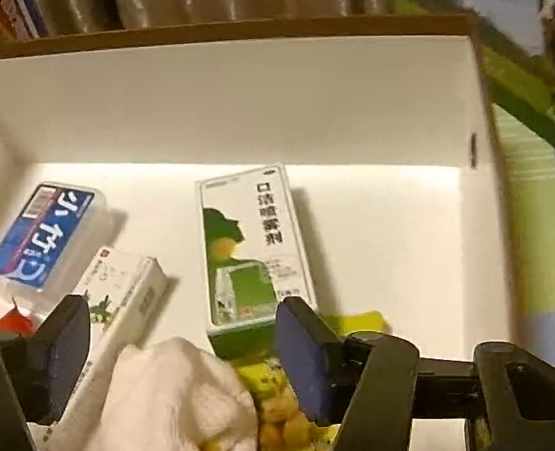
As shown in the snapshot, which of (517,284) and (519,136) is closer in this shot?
(517,284)

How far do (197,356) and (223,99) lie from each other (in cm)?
16.4

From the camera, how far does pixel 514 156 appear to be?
38.9cm

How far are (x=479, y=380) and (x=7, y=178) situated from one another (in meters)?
0.426

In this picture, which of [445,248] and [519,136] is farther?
[519,136]

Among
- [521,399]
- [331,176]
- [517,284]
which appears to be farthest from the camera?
[331,176]

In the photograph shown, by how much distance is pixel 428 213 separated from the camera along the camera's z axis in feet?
1.206

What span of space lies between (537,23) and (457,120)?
83 millimetres

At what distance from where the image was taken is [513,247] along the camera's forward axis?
0.218 metres

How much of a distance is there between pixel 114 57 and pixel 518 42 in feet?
0.863

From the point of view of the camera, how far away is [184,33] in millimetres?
328

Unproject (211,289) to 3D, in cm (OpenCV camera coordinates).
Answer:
(-3.4, 3.3, 31.0)

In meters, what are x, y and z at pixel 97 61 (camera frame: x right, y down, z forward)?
(-0.111, -0.102, 0.350)

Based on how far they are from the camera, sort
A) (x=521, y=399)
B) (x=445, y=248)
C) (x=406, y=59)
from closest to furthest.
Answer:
(x=521, y=399)
(x=406, y=59)
(x=445, y=248)

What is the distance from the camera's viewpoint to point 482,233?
28.7cm

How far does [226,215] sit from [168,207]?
0.072 metres

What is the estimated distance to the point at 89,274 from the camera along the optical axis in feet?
1.110

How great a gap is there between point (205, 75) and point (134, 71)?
0.045m

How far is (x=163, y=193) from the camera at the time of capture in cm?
40.7

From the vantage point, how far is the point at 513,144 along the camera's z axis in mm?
395

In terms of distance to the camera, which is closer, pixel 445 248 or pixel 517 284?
pixel 517 284

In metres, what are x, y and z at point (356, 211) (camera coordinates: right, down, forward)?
(0.050, -0.008, 0.376)

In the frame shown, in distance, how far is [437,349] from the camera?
312mm
